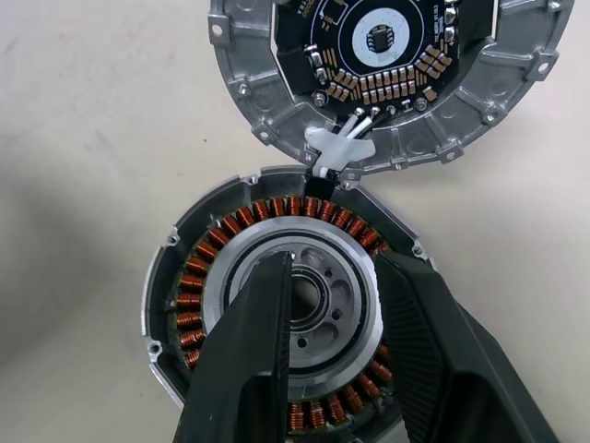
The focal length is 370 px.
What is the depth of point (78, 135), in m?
0.16
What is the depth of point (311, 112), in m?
0.12
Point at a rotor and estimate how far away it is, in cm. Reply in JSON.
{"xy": [309, 299], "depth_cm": 11.9}
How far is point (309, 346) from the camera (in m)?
0.11
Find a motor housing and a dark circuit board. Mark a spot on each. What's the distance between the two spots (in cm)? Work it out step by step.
Motor housing: at (319, 356), depth ≈ 11.0 cm
Dark circuit board: at (377, 41), depth ≈ 10.3 cm
Difference across the image ≈ 9.4 cm
Depth difference = 11.0 - 10.3 = 0.7 cm
Total distance = √(difference across the image² + depth difference²) = √(9.4² + 0.7²) = 9.4 cm
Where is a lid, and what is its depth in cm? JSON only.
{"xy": [387, 75], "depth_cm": 10.9}
